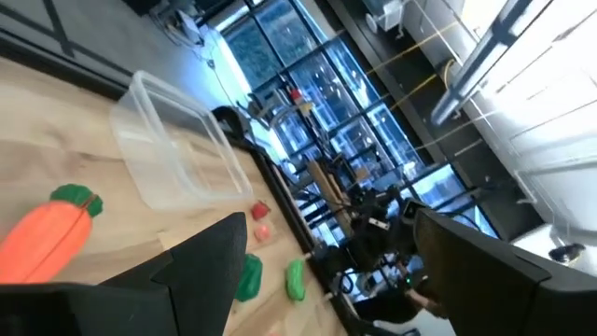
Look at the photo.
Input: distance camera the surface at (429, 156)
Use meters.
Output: 4.20
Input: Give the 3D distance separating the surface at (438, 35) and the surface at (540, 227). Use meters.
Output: 2.83
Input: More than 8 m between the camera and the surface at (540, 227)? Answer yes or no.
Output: no
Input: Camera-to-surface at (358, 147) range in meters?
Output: 4.30
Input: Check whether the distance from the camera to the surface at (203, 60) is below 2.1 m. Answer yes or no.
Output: no
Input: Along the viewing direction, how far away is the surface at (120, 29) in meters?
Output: 2.54
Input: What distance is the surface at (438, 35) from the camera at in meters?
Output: 3.84
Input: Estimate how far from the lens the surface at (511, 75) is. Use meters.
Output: 3.22
